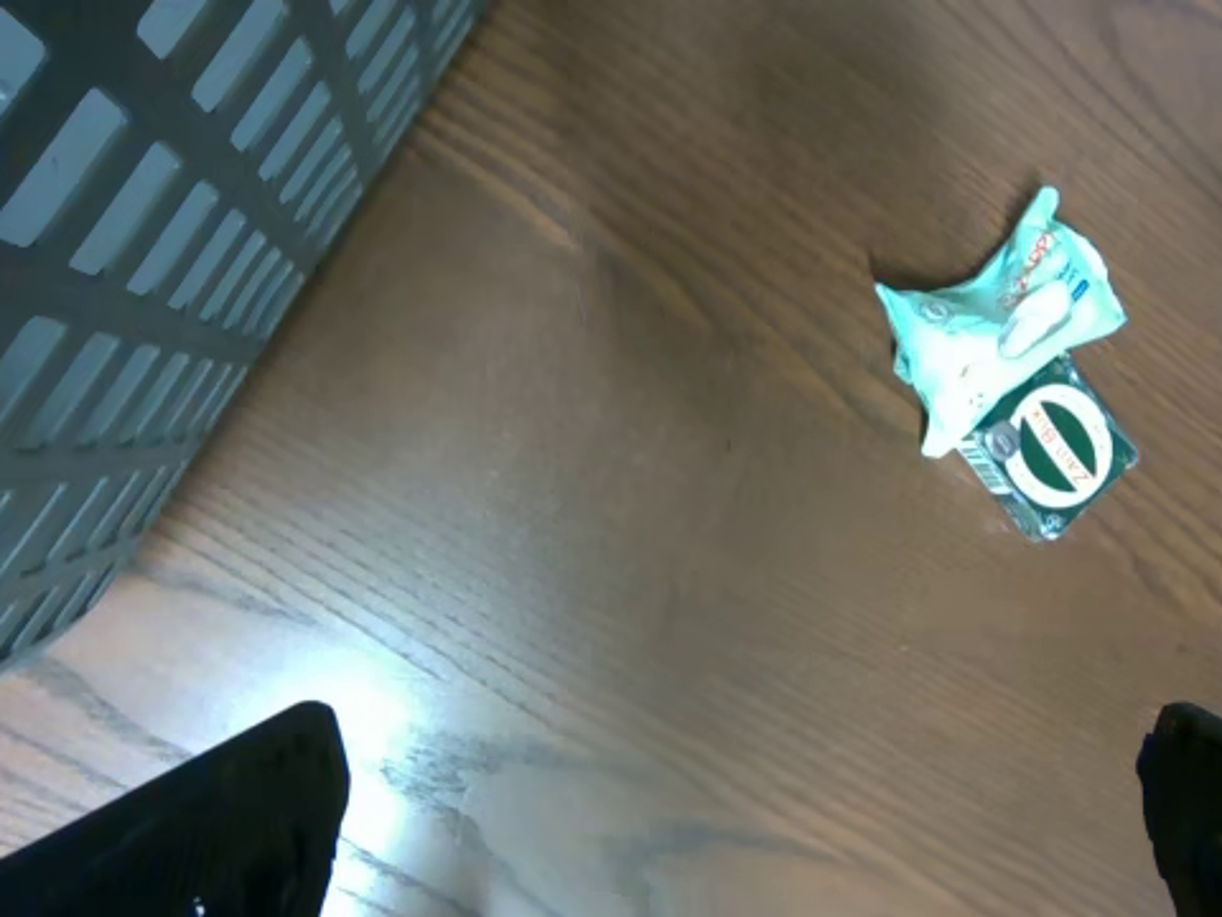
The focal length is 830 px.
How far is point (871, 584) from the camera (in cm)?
38.0
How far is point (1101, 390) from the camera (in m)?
0.409
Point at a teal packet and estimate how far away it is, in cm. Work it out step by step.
Position in the image: (1050, 449)
Endpoints: (996, 495), (1105, 408)
Span in the image = √((1105 - 996)² + (495 - 408)²) = 139 px
Physical span ≈ 6.7 cm
Depth = focal length · physical span / span in the image = 830 · 6.7 / 139 = 40.0 cm
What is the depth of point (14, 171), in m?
0.130
